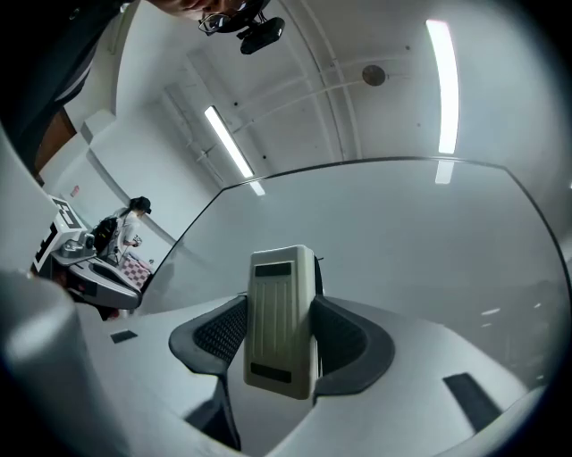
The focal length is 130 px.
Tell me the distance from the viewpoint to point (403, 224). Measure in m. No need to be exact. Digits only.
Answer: 0.36
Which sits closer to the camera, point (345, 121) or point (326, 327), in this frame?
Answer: point (326, 327)
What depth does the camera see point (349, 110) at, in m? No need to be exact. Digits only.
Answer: 1.27
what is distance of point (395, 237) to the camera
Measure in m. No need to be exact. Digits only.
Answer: 0.34
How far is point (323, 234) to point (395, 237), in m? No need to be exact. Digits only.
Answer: 0.23
